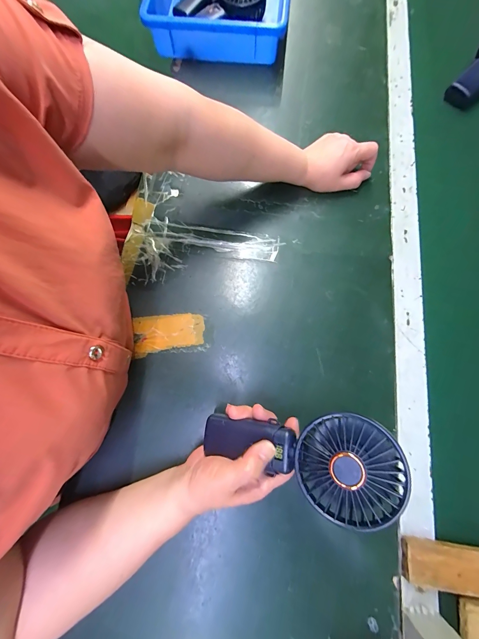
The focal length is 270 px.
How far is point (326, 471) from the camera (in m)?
0.233
